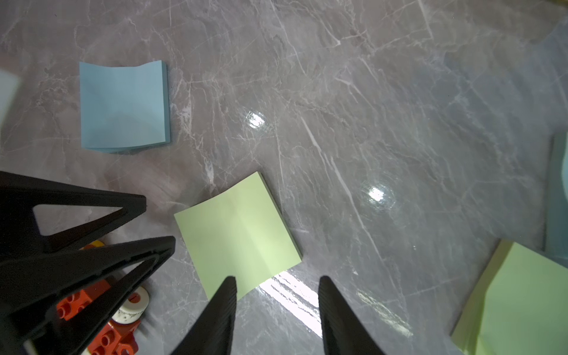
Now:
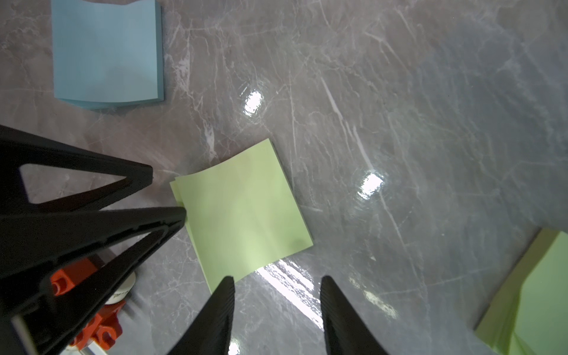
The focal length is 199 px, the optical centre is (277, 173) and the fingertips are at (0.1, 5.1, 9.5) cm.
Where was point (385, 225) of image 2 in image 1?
[363, 243]
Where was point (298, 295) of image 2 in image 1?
[292, 308]
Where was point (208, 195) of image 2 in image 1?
[206, 224]
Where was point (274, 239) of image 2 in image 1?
[267, 259]
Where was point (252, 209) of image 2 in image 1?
[247, 233]
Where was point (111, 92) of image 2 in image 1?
[126, 138]
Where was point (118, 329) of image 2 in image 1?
[135, 346]
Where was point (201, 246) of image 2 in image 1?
[203, 269]
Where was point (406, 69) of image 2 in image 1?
[372, 107]
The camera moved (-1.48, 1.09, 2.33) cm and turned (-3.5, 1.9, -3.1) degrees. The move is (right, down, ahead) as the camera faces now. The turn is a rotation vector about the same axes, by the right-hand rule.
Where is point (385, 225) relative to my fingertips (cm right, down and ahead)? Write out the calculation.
Match in image 1: (363, 243)
Lens distortion: small
Without the rotation = (363, 243) rotated by (3.5, -1.9, 3.1) degrees = (350, 233)
Parallax in x = 350 - 385 = -35 px
Pixels from centre = 350 - 277 = 73 px
Depth = (focal length * move right - pixels from centre * move ahead) / parallax = (199 * (-1.48) - 73 * 2.33) / (-35) = (-294.52 - 170.09) / (-35) = -464.61 / (-35) = 13.3 cm
Right of the camera ~ 7.2 cm
Down from the camera ~ 3.3 cm
From the fingertips = (right, down, depth) - fingertips = (7.2, 3.3, 13.3) - (0.1, 5.1, 9.5) = (7.1, -1.8, 3.8) cm
Between the fingers? no
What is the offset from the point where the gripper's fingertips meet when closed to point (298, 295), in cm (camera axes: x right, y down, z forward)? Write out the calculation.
Match in image 1: (292, 308)
Lens distortion: small
Without the rotation = (292, 308) rotated by (3.5, -1.9, 3.1) degrees = (278, 291)
Parallax in x = 278 - 298 = -20 px
Pixels from centre = 278 - 277 = 1 px
Depth = (focal length * move right - pixels from centre * move ahead) / parallax = (199 * (-1.48) - 1 * 2.33) / (-20) = (-294.52 - 2.33) / (-20) = -296.85 / (-20) = 14.8 cm
Right of the camera ~ 1.5 cm
Down from the camera ~ 8.5 cm
From the fingertips = (right, down, depth) - fingertips = (1.5, 8.5, 14.8) - (0.1, 5.1, 9.5) = (1.4, 3.4, 5.3) cm
Between the fingers? no
